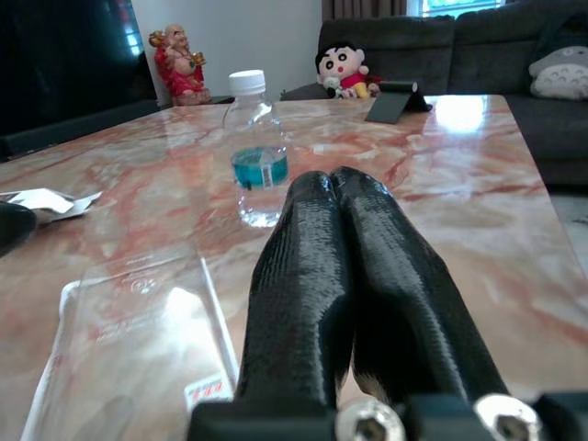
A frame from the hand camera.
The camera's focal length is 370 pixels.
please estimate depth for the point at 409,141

0.532 m

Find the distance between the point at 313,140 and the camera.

0.589 m

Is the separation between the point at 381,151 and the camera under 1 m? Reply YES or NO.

YES

